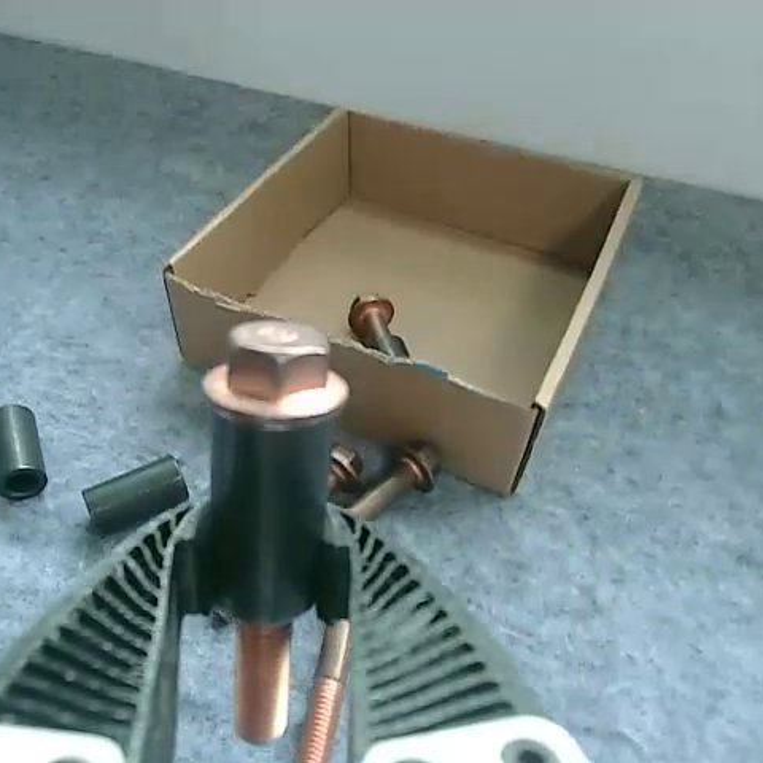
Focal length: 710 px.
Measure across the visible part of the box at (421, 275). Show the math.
Actual size ≈ 15.2 cm
Opposite edges: (239, 199), (577, 341)
Size in the image = √((577 − 239)² + (341 − 199)²) = 367 px
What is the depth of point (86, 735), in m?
0.076
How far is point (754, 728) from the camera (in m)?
0.210
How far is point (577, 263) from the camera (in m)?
0.356
